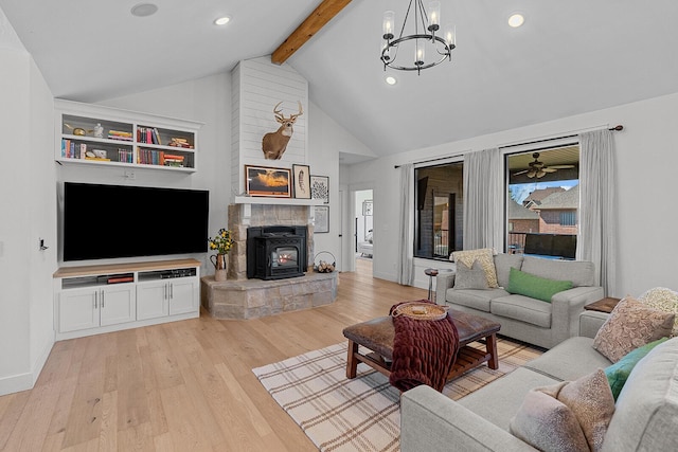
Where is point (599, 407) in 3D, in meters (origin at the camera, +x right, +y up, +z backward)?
(0.82, -0.57, -1.07)

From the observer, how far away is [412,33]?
13.5 feet

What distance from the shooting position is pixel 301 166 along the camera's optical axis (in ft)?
17.7

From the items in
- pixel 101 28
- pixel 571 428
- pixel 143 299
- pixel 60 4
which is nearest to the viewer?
pixel 571 428

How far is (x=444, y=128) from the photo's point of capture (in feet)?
17.6

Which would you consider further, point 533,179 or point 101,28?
point 533,179

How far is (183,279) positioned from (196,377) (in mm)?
1726

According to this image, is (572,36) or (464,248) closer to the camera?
(572,36)

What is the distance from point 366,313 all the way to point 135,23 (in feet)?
13.1

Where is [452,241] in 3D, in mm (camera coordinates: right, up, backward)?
(2002, -279, -5945)

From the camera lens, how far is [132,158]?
4.19 m

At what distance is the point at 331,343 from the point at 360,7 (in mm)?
3864

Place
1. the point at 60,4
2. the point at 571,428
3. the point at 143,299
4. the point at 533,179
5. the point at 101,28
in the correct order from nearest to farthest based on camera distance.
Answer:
the point at 571,428
the point at 60,4
the point at 101,28
the point at 143,299
the point at 533,179

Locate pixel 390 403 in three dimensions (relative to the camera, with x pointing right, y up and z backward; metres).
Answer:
(0.37, -1.27, -2.41)

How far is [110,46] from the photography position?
9.84 ft

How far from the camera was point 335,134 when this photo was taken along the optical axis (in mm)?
6656

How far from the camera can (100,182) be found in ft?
13.8

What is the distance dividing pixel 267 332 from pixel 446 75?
12.8ft

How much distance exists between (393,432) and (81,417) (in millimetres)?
2058

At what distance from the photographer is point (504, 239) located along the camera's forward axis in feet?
16.4

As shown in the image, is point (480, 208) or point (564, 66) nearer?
point (564, 66)

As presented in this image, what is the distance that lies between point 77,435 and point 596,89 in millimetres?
5528

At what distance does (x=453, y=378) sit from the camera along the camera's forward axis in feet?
7.95
